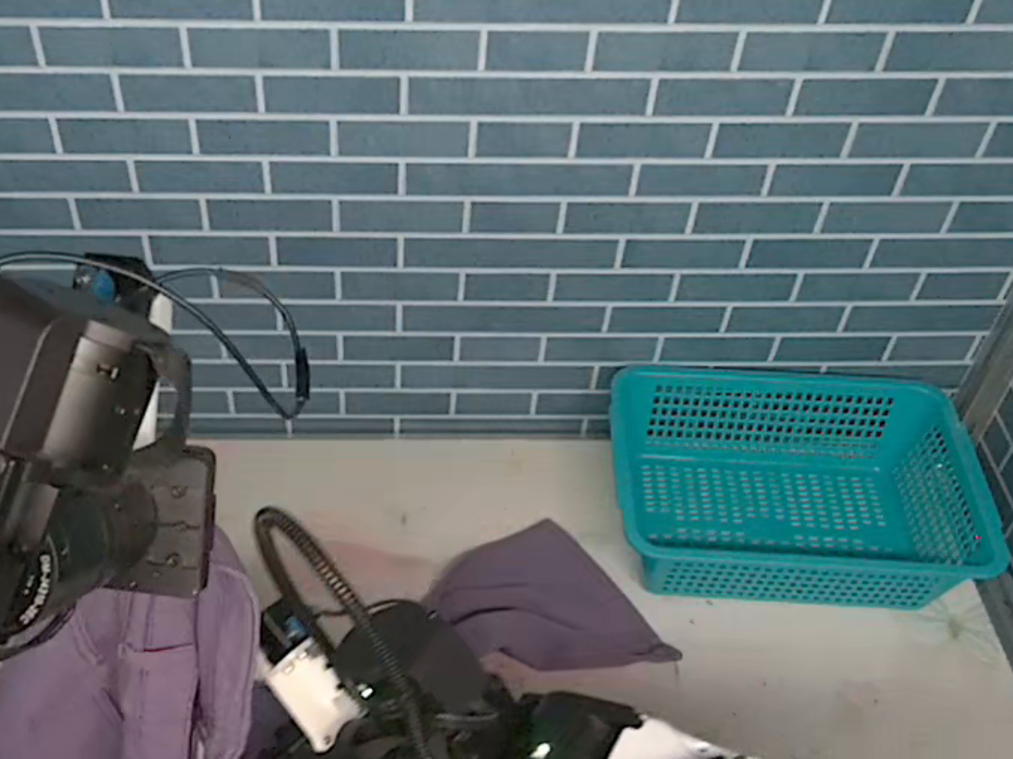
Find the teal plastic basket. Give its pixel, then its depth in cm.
(734, 487), 118.9 cm
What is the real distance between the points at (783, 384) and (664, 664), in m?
0.352
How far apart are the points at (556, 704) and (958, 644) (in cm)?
65.4
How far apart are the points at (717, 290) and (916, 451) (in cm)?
27.8
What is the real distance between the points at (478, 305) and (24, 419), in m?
0.817
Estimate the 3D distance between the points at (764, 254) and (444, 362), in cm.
33.9
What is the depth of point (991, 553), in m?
1.015
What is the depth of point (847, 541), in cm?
115.3
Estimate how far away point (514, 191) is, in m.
1.026
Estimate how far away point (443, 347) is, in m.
1.176
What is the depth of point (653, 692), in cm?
102.4
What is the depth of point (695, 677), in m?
1.042
